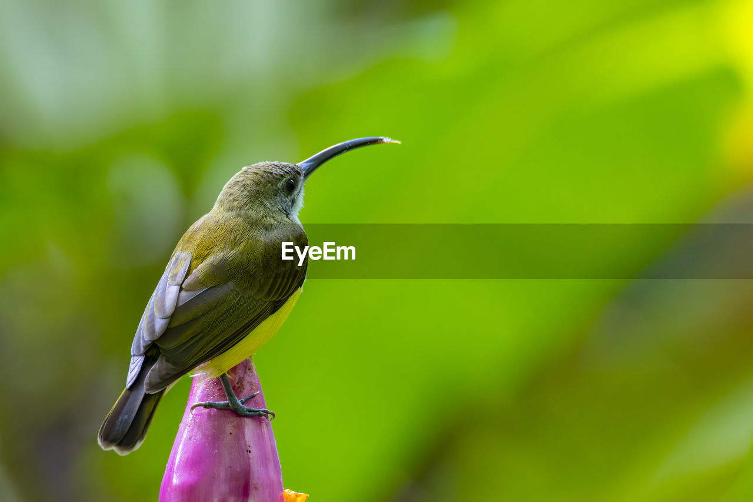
Depth difference? the sunbird at pixel (x=219, y=292) vs. the pink flower bud at pixel (x=225, y=448). Round it.
Answer: ~3 inches.
Depth difference? the point at (x=367, y=404) vs. the point at (x=221, y=269). Round it.
Answer: ~7 inches.
Depth difference? the point at (x=188, y=301) vs. the point at (x=201, y=431). Round it.
Answer: ~2 inches.
Any idea how far the pink flower bud at pixel (x=225, y=448) is from the sunbird at pixel (x=219, y=292)? Round it.
Answer: ~3 inches.
